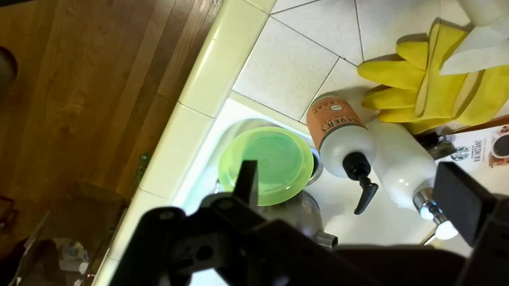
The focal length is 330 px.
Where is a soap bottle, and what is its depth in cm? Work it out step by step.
Location: (343, 140)
Opposite edges: (323, 166), (370, 135)
Size in pixels = sqrt((370 - 323)^2 + (166 - 135)^2) = 56 px
Actual size ≈ 6.3 cm
Distance from the camera = focal length * actual size / size in pixels = 330 * 6.3 / 56 = 37.1 cm
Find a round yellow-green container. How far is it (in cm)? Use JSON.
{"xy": [269, 145], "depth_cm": 62.7}
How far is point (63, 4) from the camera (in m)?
1.141
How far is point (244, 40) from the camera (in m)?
0.404
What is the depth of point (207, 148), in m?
0.503
